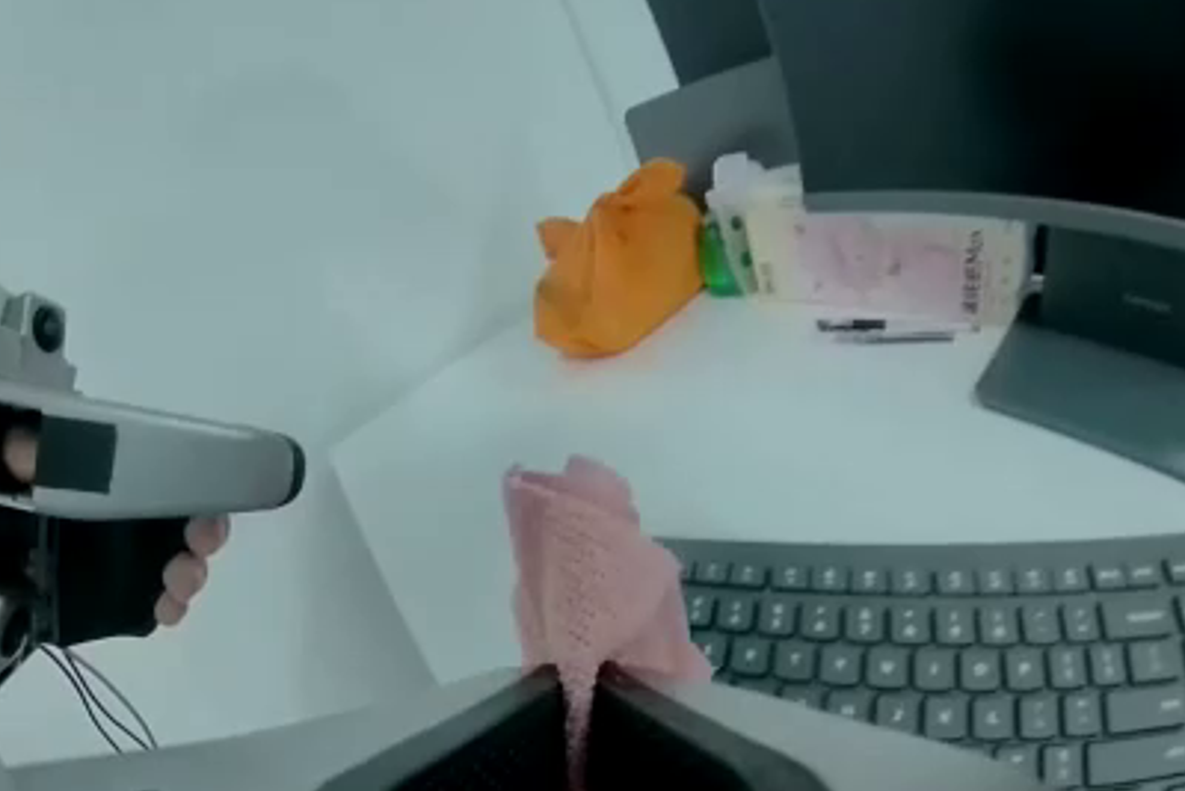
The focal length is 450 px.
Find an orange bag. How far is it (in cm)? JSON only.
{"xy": [623, 265], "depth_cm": 48.5}
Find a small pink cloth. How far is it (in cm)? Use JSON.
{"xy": [599, 593], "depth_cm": 10.2}
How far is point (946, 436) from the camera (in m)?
0.244
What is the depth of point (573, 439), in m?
0.409
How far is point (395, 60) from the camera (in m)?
0.562
